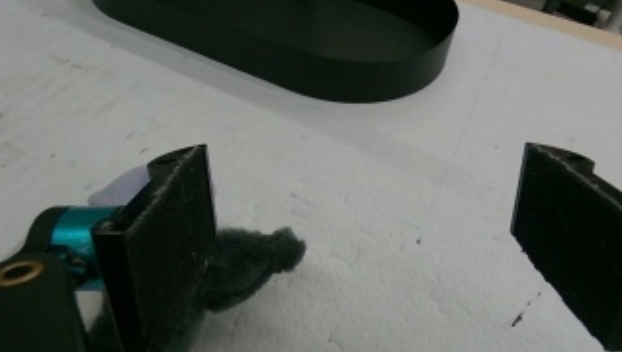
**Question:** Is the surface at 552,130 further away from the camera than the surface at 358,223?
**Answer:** yes

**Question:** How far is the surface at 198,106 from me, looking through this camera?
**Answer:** ~255 mm

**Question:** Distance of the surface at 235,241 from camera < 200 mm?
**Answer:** yes

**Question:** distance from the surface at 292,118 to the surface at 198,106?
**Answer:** ~56 mm

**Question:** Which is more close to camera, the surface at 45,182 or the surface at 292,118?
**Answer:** the surface at 45,182

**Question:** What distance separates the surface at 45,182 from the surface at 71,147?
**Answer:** ~25 mm

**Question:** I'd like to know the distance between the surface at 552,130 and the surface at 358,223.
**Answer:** ~148 mm

